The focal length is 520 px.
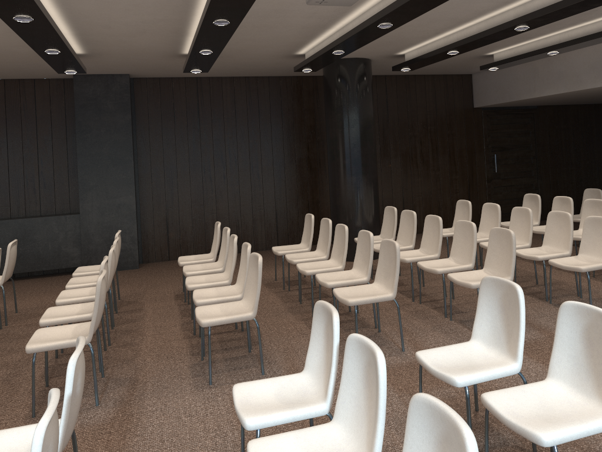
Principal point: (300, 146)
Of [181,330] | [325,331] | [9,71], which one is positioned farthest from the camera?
[9,71]

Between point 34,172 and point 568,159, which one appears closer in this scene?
point 34,172

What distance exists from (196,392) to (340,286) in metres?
1.67

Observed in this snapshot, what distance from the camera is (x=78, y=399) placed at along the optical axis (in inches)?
91.0

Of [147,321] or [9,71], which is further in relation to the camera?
[9,71]

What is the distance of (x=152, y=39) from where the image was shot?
6.06 m

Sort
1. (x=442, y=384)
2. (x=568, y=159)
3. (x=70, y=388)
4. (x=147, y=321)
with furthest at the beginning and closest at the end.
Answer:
(x=568, y=159) > (x=147, y=321) > (x=442, y=384) > (x=70, y=388)

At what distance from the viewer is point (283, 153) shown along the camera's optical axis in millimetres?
9454

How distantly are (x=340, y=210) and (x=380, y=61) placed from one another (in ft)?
8.30

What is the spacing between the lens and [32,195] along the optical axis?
8271 millimetres

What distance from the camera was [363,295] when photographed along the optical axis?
4.51 m

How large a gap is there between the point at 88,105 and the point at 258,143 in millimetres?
2910

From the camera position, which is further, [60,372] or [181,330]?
[181,330]

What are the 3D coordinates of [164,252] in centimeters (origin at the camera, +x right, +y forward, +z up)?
(-234, 882, -182)

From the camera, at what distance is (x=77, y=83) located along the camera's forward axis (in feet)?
26.7

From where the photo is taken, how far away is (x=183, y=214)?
351 inches

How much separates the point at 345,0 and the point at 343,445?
288 centimetres

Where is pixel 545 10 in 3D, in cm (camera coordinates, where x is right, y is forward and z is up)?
(234, 494, 130)

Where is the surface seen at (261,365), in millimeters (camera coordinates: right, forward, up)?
(-312, 4050, -1718)

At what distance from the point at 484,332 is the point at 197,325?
3.13 metres

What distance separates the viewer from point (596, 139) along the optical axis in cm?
1150

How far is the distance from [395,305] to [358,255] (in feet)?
2.62

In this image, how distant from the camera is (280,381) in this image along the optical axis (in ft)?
9.37
